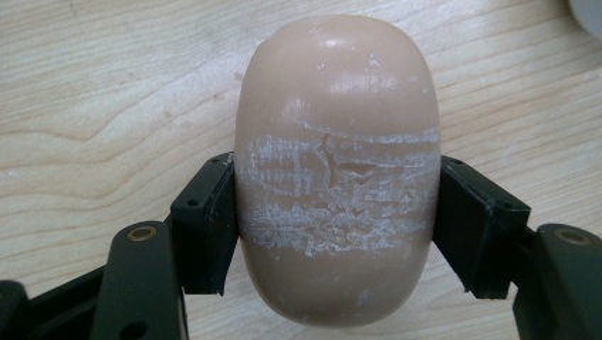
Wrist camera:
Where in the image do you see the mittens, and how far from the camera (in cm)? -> Not visible.
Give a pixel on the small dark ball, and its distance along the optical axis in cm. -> Small dark ball not visible.
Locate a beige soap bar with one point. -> [337, 170]
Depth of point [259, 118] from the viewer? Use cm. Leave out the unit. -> 6.7
